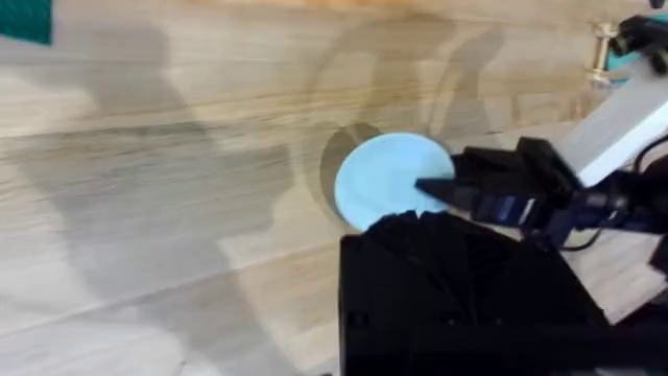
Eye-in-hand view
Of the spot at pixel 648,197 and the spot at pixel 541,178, the spot at pixel 648,197 is higher.
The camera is 33.1 centimeters above the table.
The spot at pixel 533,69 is 0.0 centimeters above the table.
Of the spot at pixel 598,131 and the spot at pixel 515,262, the spot at pixel 598,131 is lower.
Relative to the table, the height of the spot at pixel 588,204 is 17.1 centimeters.
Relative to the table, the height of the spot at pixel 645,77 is 19.5 centimeters.
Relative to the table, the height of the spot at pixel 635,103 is 19.4 centimeters.
